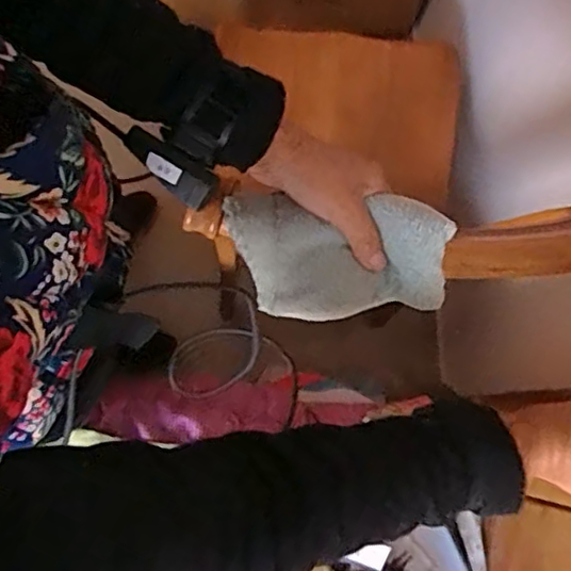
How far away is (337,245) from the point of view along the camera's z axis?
0.46m

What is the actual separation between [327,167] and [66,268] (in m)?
0.21

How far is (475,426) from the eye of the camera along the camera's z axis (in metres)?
0.42

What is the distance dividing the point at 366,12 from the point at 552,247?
901mm

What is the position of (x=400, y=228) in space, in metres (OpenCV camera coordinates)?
(0.079, -0.040, 0.452)

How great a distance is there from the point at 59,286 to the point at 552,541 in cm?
54.3

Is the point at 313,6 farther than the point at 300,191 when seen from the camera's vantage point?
Yes

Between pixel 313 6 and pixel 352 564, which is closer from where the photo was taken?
pixel 352 564

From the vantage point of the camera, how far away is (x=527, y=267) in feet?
1.68

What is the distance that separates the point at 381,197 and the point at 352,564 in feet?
1.57

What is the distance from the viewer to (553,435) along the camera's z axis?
430mm

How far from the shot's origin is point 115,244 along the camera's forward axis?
488 millimetres

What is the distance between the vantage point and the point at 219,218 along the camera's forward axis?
487 millimetres

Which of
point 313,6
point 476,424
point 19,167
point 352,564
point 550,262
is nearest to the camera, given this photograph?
point 19,167

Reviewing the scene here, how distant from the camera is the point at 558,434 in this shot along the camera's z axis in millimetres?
429

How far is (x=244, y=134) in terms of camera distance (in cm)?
41.9

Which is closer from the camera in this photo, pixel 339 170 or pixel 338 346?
pixel 339 170

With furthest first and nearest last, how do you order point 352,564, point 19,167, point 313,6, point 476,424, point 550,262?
1. point 313,6
2. point 352,564
3. point 550,262
4. point 476,424
5. point 19,167

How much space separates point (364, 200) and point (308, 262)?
0.191 feet

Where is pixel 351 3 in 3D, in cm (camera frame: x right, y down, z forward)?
(12.8, -55.1, 125.0)

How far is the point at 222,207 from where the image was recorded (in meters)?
0.48

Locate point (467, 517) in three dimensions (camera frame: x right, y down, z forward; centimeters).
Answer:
(21.5, 27.4, 79.2)
